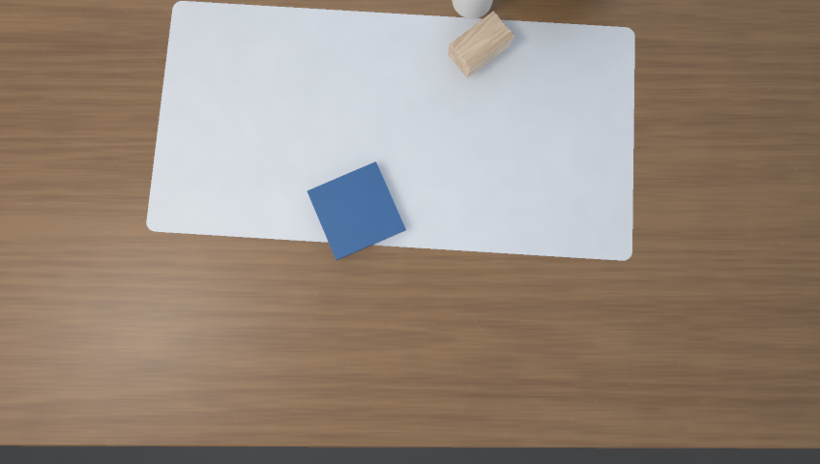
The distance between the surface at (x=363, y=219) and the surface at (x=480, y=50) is 21.4 cm.
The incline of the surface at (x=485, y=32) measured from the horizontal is 0 degrees.
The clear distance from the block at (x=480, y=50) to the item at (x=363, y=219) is 13.6 cm.
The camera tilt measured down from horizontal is 85 degrees.
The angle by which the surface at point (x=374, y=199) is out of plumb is 90 degrees.
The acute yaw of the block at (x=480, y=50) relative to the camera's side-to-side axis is 38 degrees.
